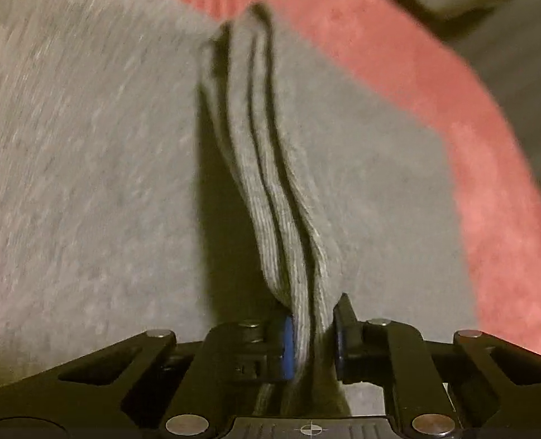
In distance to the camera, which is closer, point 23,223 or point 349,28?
point 23,223

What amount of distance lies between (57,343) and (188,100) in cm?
12.0

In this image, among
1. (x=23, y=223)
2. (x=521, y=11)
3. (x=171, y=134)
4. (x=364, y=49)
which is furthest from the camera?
(x=521, y=11)

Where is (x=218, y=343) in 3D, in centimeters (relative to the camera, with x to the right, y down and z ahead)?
(-1.2, 2.8, 9.1)

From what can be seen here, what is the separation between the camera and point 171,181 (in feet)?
0.566

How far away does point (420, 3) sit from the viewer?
4.193 feet

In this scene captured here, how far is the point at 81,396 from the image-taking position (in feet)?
0.221

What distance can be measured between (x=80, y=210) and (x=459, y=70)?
25.19 inches

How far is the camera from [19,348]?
0.125 meters

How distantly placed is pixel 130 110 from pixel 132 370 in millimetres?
131

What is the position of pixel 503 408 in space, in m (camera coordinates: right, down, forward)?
(0.039, 0.033, 0.059)

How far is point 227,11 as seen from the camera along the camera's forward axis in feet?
0.887

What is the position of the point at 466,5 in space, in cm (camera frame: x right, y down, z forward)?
(68.1, -76.5, 123.3)

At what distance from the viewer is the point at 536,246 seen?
528 mm

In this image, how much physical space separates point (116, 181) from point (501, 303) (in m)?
0.388

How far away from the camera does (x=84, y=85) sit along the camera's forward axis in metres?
0.170

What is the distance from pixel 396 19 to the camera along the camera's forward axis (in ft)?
1.672

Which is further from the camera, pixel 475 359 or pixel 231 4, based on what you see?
pixel 231 4

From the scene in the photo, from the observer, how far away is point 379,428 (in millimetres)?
61

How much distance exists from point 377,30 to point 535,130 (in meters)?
1.070

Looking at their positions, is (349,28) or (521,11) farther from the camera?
(521,11)

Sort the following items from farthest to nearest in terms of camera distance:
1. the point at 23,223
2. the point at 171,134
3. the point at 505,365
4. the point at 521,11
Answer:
1. the point at 521,11
2. the point at 171,134
3. the point at 23,223
4. the point at 505,365

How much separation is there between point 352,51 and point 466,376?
35.6cm
